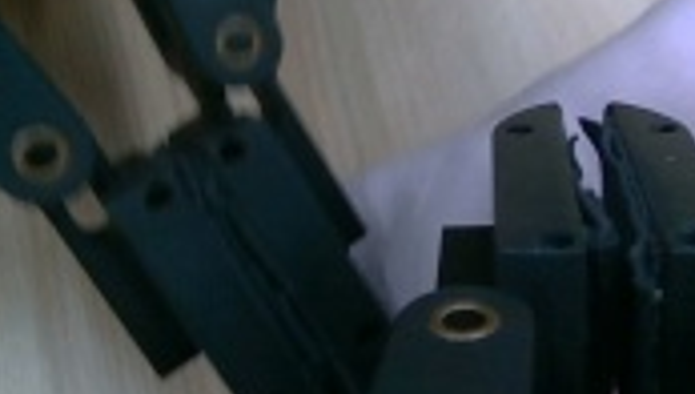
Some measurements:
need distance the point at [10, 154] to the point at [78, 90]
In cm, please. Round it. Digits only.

7

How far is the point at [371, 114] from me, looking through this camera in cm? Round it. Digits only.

15

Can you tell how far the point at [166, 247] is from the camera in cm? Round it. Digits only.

10

